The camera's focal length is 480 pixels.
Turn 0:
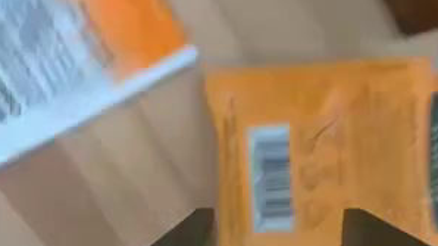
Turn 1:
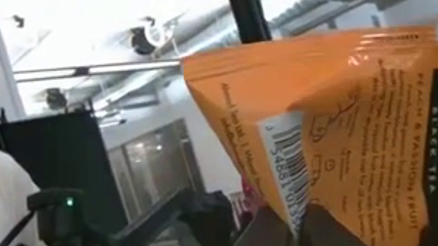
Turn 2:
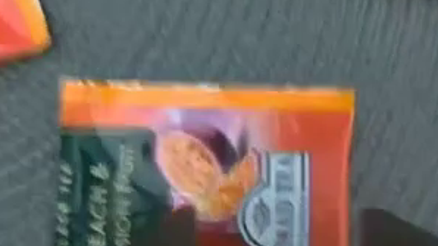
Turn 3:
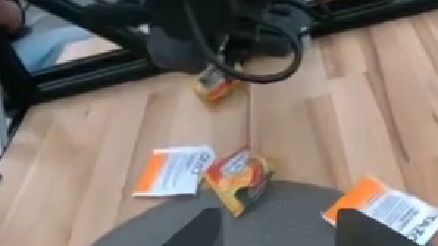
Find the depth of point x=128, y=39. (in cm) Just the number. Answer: 64.9
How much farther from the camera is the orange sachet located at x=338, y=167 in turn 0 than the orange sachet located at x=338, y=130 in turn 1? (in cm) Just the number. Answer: 3.1
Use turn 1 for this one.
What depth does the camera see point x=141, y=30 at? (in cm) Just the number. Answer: 485.2
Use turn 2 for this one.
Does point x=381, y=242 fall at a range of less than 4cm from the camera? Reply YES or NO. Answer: NO
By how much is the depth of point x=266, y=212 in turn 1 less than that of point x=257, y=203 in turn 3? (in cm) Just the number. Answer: 32.9
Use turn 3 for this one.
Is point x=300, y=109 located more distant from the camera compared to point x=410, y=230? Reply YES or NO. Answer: YES
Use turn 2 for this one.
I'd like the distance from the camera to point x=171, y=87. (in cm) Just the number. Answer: 12.4
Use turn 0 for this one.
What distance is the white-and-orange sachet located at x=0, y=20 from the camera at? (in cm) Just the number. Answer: 13.6
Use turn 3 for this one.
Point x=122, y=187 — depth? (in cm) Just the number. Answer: 50.8
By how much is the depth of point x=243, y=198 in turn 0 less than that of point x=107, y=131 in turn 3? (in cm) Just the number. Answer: 46.0
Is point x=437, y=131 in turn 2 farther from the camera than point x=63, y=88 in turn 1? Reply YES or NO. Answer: NO
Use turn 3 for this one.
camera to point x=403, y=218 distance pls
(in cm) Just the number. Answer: 36.2
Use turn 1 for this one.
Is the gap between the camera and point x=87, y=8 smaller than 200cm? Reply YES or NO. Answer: NO
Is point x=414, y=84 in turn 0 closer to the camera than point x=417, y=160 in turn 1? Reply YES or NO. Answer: NO
